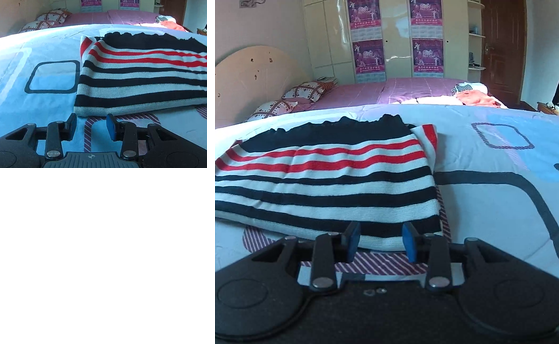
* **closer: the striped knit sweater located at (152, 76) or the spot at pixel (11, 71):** the striped knit sweater located at (152, 76)
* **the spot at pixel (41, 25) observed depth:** 99.6 cm
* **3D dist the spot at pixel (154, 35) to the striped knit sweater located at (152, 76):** 24.7 cm
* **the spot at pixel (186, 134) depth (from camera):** 14.6 cm
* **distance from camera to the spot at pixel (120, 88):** 19.4 cm
